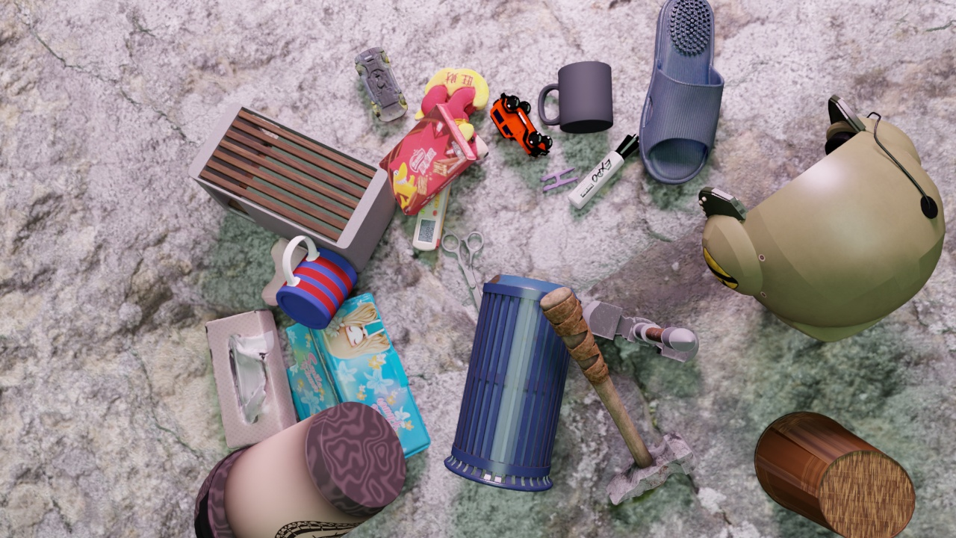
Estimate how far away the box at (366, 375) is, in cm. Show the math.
Edges: (346, 300), (409, 457)
Actual size ≈ 22.9 cm
Size in pixels = √((409 − 346)² + (457 − 300)²) = 169 px
Focal length ≈ 690 px
Depth = focal length × actual size / size in pixels = 690 × 22.9 / 169 = 93.5 cm
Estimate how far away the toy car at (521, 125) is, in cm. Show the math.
Edges: (502, 93), (542, 155)
Actual size ≈ 10.1 cm
Size in pixels = √((542 − 502)² + (155 − 93)²) = 74 px
Depth = focal length × actual size / size in pixels = 690 × 10.1 / 74 = 94.2 cm
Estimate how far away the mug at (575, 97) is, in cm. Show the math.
Edges: (538, 98), (612, 98)
Actual size ≈ 10.0 cm
Size in pixels = 612 − 538 = 74 px
Depth = focal length × actual size / size in pixels = 690 × 10.0 / 74 = 93.2 cm
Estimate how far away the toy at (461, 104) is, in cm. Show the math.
Edges: (478, 73), (478, 159)
Actual size ≈ 11.7 cm
Size in pixels = 159 − 73 = 86 px
Depth = focal length × actual size / size in pixels = 690 × 11.7 / 86 = 93.9 cm
